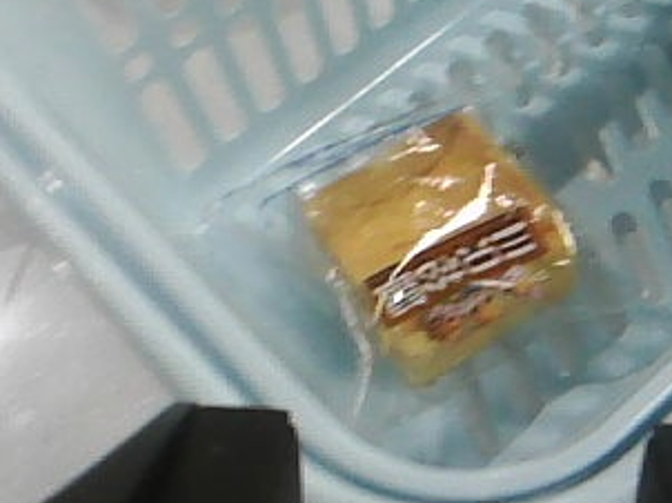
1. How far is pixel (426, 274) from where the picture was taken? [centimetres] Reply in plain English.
The distance from the camera to pixel (426, 274) is 35.7 cm.
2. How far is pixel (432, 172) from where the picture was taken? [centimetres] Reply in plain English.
The distance from the camera to pixel (432, 172) is 37.8 cm.
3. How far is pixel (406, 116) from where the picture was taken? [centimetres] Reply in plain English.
The distance from the camera to pixel (406, 116) is 44.2 cm.
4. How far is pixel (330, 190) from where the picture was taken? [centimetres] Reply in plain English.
The distance from the camera to pixel (330, 190) is 38.2 cm.
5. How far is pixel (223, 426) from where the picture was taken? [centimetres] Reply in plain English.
The distance from the camera to pixel (223, 426) is 11.6 cm.
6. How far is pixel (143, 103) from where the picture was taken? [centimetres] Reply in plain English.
The distance from the camera to pixel (143, 103) is 37.3 cm.
